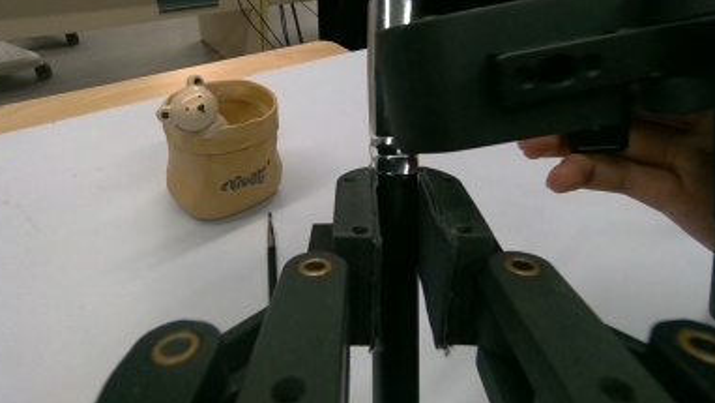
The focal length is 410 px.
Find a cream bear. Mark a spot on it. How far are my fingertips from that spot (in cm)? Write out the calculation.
Where the fingertips would meet: pixel (388, 206), depth: about 11.4 cm
Cream bear: pixel (186, 111), depth: about 23.5 cm
Forward = object depth - fingertip depth = 23.5 - 11.4 = 12.1 cm
Right of the fingertips: about -10.7 cm
Down from the fingertips: about -4.7 cm
Distance = sqrt(forward^2 + right^2 + down^2) = sqrt(12.1^2 + (-10.7)^2 + (-4.7)^2) = 16.8 cm
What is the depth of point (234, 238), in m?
0.288
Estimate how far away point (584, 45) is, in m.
0.064
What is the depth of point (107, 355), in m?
0.217
